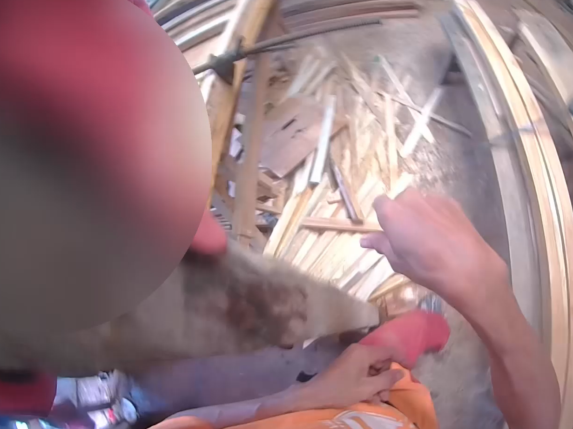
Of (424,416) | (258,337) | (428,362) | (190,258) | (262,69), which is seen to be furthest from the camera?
(262,69)

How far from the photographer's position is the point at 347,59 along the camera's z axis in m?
1.99

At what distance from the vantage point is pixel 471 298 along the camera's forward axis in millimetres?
165

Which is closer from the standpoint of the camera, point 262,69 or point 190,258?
point 190,258

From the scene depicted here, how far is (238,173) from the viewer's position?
1180 mm

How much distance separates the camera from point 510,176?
0.87 metres

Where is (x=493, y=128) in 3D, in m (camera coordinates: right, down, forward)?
(0.873, -0.417, 0.968)

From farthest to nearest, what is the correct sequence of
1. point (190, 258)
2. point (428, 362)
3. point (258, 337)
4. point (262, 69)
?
point (262, 69) > point (428, 362) > point (258, 337) > point (190, 258)

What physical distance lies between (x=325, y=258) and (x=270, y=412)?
3.344 feet

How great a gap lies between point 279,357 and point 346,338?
405mm

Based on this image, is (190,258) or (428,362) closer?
(190,258)

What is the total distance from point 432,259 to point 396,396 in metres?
0.35

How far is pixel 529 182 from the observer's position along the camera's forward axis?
798 millimetres

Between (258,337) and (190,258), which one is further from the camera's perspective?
(258,337)

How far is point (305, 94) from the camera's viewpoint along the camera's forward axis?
1937 millimetres

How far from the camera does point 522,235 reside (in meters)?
0.81

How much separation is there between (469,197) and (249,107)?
122.6 centimetres

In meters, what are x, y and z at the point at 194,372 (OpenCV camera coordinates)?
(-0.637, 0.988, 1.579)

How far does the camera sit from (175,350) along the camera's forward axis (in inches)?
4.87

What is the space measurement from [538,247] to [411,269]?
967mm

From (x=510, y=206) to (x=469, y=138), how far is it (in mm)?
754

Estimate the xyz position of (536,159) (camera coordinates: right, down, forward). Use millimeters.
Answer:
(933, -257, 770)

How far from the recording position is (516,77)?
0.91m
